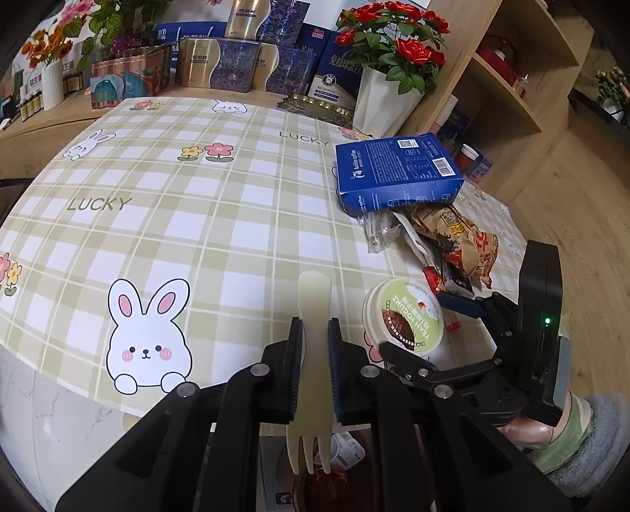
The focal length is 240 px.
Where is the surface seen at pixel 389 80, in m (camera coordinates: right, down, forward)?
(0.166, -0.394, 0.398)

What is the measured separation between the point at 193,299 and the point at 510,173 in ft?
3.235

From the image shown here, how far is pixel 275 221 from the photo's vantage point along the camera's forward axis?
0.251 meters

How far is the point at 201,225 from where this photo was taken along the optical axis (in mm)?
217

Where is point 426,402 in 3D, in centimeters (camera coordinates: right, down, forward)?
(3.8, 4.7, 6.5)

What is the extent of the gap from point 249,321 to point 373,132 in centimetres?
60.6

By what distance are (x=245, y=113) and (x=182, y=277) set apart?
379 mm

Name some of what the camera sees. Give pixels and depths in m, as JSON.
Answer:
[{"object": "pale plastic fork", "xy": [310, 354], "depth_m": 0.111}, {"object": "tablecloth", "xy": [177, 196], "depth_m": 0.228}]

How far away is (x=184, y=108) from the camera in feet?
1.177

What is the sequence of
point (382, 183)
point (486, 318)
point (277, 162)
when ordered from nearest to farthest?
1. point (486, 318)
2. point (382, 183)
3. point (277, 162)

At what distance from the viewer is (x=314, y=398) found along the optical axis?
0.101m

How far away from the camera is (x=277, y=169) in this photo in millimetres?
311

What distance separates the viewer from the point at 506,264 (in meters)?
0.405

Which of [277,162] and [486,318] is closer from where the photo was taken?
[486,318]

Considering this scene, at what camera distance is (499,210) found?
628mm

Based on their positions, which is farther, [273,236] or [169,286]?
[273,236]

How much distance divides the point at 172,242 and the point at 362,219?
0.697 ft

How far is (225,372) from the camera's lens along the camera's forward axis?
0.493 ft
